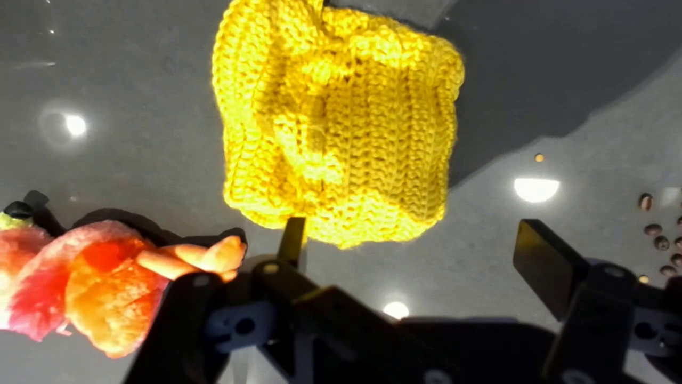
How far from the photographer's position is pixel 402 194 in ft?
0.78

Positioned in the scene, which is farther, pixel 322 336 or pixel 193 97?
pixel 193 97

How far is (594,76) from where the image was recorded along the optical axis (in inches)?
10.20

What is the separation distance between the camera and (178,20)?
28.8 cm

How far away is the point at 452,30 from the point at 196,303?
0.792 feet

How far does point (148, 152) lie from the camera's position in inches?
12.74

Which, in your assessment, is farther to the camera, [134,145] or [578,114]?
[134,145]

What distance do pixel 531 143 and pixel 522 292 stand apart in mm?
121

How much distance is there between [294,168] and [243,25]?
90 millimetres

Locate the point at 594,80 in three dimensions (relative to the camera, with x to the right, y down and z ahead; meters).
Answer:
(0.168, -0.074, 0.260)

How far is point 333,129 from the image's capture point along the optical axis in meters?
0.24

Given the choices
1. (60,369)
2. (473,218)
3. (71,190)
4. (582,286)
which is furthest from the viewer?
(60,369)

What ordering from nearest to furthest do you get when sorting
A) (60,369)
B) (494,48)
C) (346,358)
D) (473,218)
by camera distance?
(346,358) → (494,48) → (473,218) → (60,369)

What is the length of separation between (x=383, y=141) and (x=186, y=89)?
0.545 feet

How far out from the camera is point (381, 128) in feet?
0.78

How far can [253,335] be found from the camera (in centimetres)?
11.5

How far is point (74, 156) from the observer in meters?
0.34

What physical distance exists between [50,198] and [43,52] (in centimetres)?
12.6

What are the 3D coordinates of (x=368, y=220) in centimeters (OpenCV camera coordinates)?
(1.7, 1.8, 24.1)

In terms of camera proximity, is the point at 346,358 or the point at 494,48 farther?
the point at 494,48

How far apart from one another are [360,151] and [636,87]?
0.19m

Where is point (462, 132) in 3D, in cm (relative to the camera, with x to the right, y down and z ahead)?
(8.8, -4.4, 28.3)

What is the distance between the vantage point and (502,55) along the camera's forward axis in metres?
0.26
